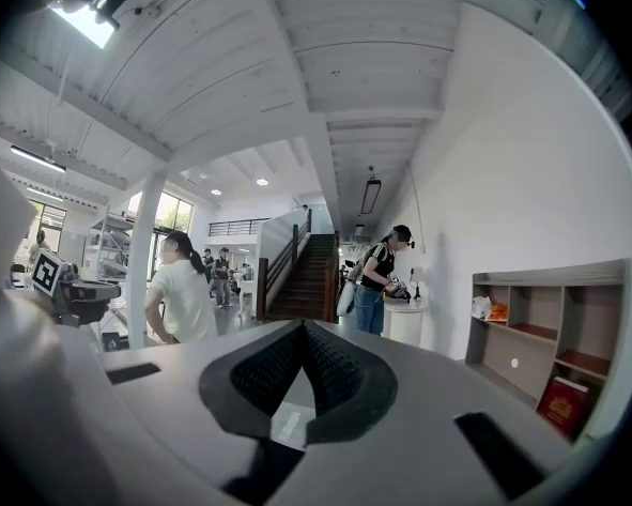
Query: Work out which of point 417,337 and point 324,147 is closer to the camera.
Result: Point 417,337
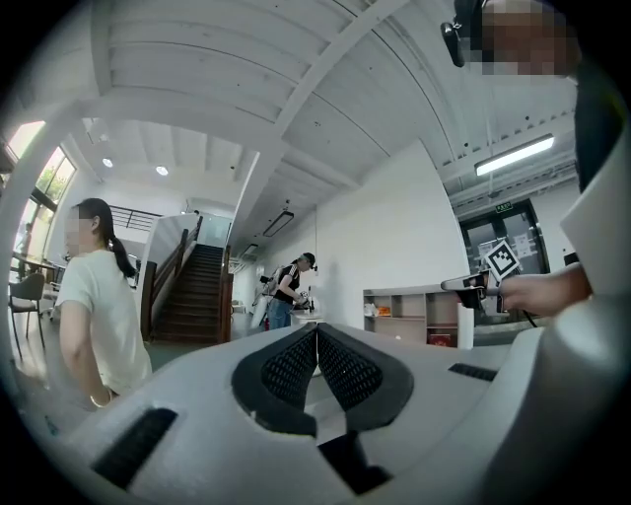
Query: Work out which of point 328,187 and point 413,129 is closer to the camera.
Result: Point 413,129
